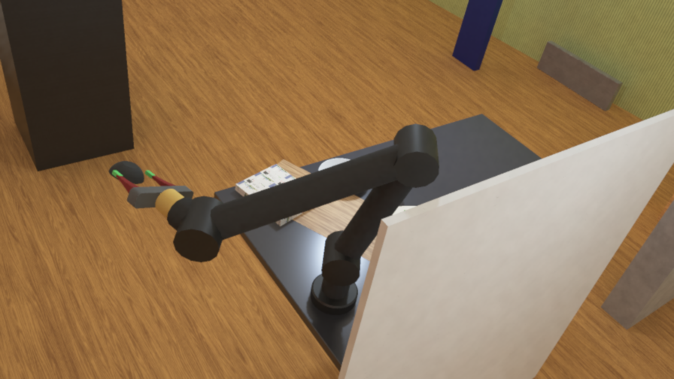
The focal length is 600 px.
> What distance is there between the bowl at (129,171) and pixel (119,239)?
1.62 m
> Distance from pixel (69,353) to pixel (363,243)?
1.54 m
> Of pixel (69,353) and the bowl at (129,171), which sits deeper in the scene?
pixel (69,353)
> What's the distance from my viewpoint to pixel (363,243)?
1.38 m
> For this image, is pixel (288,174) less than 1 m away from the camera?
no
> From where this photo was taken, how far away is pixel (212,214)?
1.20 m
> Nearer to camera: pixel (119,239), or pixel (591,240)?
pixel (591,240)
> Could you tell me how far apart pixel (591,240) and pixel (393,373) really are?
0.76 m
